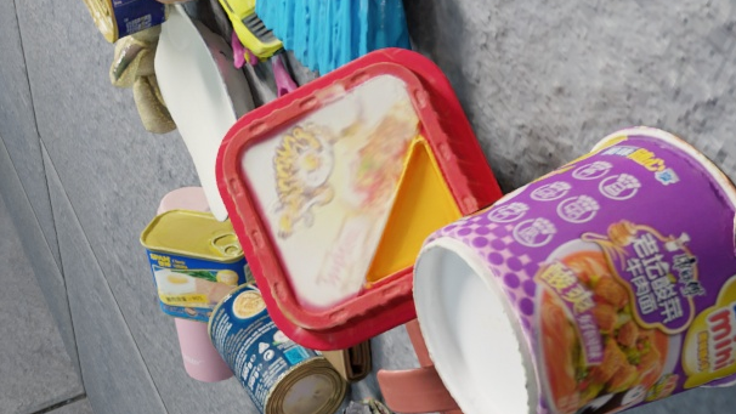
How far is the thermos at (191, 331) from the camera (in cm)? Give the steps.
Opposite edges: (182, 186), (209, 383)
Actual size across the view ≈ 19.0 cm
Size in the image = √((209 − 182)² + (383 − 186)²) = 199 px
Focal length ≈ 1110 px
Depth = focal length × actual size ÷ size in the image = 1110 × 19.0 ÷ 199 = 106.0 cm
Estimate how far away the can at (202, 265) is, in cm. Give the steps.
Opposite edges: (172, 209), (207, 322)
Actual size across the view ≈ 10.3 cm
Size in the image = √((207 − 172)² + (322 − 209)²) = 118 px
Depth = focal length × actual size ÷ size in the image = 1110 × 10.3 ÷ 118 = 96.9 cm
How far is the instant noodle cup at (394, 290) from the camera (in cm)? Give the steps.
Opposite edges: (247, 260), (482, 149)
Actual size across the view ≈ 12.5 cm
Size in the image = √((482 − 247)² + (260 − 149)²) = 260 px
Depth = focal length × actual size ÷ size in the image = 1110 × 12.5 ÷ 260 = 53.4 cm
